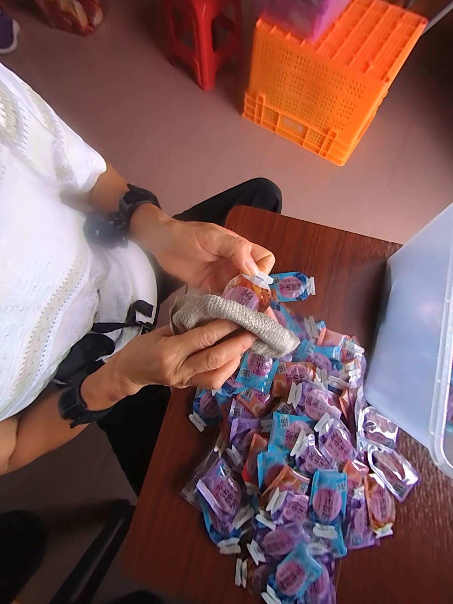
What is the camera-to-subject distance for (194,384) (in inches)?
7.98

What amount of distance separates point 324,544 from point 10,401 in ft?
1.326

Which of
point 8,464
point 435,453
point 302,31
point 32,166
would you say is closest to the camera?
point 435,453

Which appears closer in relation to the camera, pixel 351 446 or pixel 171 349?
pixel 171 349

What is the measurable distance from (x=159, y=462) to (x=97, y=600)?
0.851 metres

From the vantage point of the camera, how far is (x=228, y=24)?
1061 millimetres

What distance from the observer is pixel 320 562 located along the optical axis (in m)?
0.270

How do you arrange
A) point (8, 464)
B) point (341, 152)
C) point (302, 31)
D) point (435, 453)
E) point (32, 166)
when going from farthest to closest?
1. point (341, 152)
2. point (302, 31)
3. point (8, 464)
4. point (32, 166)
5. point (435, 453)

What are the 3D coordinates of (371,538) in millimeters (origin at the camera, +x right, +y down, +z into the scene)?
(192, 313, 275)

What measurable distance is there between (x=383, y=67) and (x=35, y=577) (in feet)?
6.974

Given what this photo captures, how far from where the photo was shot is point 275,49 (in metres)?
0.776

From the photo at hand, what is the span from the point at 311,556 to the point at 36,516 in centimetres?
102.8

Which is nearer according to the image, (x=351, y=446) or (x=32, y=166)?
(x=32, y=166)

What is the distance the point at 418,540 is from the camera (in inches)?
11.00

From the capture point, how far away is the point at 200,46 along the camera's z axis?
0.945 metres

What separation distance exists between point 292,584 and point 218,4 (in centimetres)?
197.0

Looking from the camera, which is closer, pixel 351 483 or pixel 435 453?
pixel 435 453

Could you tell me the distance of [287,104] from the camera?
0.902 meters

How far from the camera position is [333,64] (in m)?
0.727

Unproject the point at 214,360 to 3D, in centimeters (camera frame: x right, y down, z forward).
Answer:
(-1.1, 5.3, 18.7)

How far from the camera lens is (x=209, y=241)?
19.3 centimetres

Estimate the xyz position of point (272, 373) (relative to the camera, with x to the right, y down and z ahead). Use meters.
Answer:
(0.067, 0.103, 0.299)

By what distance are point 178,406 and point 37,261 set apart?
0.256 meters
